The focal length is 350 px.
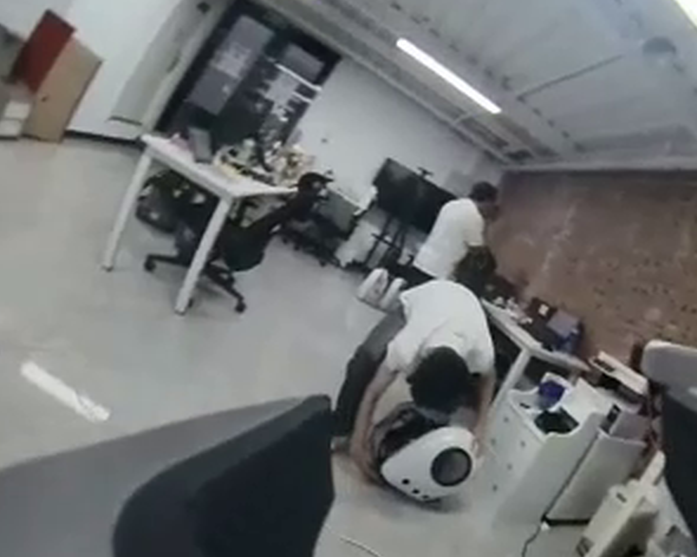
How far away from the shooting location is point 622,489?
1.26 m

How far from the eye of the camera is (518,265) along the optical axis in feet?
12.05

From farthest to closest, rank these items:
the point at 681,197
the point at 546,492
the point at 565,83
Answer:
the point at 565,83
the point at 681,197
the point at 546,492

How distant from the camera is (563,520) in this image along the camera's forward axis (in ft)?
5.04

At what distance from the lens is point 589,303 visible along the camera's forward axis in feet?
8.04

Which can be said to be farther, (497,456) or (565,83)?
(565,83)

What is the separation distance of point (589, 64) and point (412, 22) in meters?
1.96

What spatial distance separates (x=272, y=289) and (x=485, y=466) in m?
2.19

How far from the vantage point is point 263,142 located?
3.07 metres

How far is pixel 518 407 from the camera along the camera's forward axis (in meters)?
1.63

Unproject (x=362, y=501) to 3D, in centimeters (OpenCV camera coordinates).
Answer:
(0.1, 91.0, 142.1)

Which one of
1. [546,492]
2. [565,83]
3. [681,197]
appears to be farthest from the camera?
[565,83]

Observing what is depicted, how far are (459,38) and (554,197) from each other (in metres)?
2.06

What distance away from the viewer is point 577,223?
9.688 feet

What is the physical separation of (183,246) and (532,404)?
2479 millimetres

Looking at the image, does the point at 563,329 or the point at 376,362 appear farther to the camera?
the point at 563,329

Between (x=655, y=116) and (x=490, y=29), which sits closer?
(x=655, y=116)

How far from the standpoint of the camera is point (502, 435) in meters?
1.64

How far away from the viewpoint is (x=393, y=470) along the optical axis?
1414 mm

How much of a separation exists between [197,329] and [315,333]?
0.95 meters

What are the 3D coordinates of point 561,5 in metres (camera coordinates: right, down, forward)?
(1.286, -1.889, 1.703)

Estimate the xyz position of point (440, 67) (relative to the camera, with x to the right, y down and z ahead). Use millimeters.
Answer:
(773, -2081, 3092)

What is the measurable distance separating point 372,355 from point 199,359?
86.6cm
